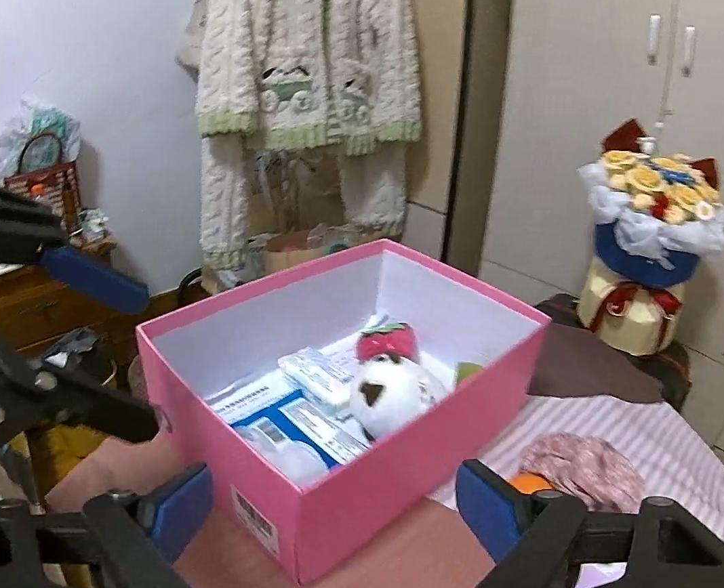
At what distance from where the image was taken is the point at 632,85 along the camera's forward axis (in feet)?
2.714

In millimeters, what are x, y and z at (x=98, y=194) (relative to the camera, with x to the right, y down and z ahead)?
(-816, -336, 1421)

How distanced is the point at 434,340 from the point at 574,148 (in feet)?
2.192

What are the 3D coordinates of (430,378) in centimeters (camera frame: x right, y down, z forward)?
(5.6, 6.8, 40.6)

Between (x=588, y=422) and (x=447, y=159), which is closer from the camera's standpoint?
(x=588, y=422)

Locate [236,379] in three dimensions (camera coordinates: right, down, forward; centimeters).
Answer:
(-11.6, 7.8, 45.4)

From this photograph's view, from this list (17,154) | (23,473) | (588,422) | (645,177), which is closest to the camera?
(588,422)

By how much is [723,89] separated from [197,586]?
1063 mm

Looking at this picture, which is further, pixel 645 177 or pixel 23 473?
pixel 23 473

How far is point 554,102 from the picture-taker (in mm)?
948

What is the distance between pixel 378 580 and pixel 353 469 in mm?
104

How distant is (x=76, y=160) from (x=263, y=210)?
0.632m

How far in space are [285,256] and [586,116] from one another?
0.775 metres

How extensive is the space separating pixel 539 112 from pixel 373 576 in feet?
3.151

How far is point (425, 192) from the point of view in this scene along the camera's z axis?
1370mm

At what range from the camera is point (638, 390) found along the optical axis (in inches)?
21.00

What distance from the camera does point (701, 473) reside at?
43.8 centimetres

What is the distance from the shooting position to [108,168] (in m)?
1.414

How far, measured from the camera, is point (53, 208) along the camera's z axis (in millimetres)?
1115

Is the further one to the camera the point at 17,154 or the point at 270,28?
the point at 17,154

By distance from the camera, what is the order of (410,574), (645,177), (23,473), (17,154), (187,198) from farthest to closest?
(187,198)
(17,154)
(23,473)
(645,177)
(410,574)

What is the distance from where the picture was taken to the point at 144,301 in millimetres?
229

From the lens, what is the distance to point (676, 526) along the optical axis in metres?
0.072
